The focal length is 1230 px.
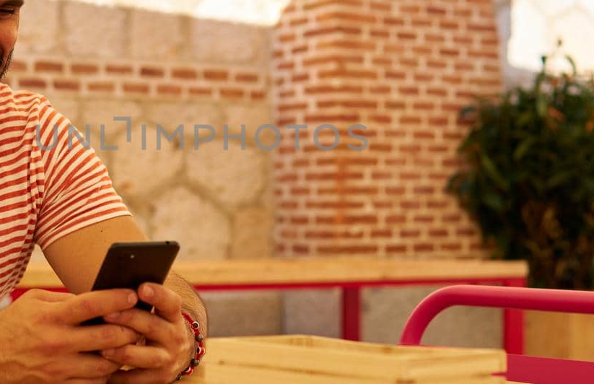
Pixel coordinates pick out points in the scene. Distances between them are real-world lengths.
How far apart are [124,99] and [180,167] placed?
404 mm

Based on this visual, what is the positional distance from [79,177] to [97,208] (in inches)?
2.3

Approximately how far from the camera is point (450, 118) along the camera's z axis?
598cm

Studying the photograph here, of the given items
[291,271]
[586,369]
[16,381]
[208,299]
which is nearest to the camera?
[16,381]

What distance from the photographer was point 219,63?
18.3 ft

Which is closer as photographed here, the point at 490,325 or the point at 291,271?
the point at 291,271

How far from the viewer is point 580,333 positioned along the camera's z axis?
567 cm

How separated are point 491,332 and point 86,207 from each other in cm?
435

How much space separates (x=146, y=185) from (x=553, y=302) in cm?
365

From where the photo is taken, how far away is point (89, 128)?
5.20m

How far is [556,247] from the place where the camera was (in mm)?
5951

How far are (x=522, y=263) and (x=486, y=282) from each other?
20 cm

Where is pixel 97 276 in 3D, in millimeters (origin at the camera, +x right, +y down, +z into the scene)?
(-226, 96, 1388)

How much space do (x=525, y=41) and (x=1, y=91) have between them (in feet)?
15.2

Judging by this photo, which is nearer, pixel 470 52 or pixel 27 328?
pixel 27 328

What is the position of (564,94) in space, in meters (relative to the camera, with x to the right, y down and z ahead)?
(1.29, -0.47, 6.04)

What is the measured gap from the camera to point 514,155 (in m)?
5.74

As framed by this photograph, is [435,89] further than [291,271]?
Yes

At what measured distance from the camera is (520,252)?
6.02m

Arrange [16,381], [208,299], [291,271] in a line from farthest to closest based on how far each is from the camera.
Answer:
[208,299]
[291,271]
[16,381]

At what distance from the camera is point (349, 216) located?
18.3 ft

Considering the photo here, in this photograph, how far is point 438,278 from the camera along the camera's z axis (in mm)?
4663

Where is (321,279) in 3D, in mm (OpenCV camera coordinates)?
(85, 308, 4380)
